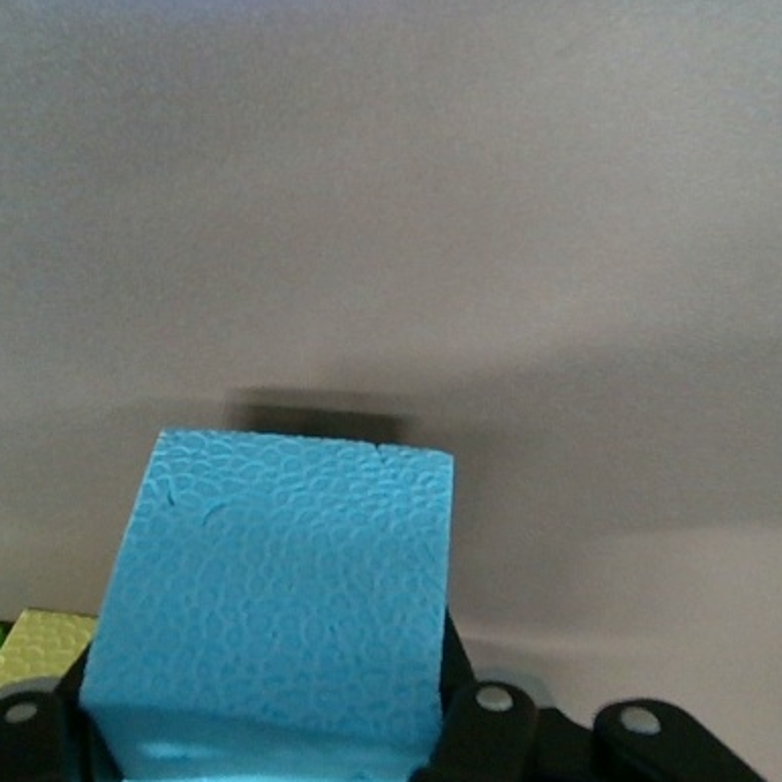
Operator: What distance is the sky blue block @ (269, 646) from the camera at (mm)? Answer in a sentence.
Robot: The distance between the lens and the sky blue block @ (269, 646) is 121 mm.
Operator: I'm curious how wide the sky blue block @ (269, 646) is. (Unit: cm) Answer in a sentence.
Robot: The real width of the sky blue block @ (269, 646) is roughly 5.4 cm.
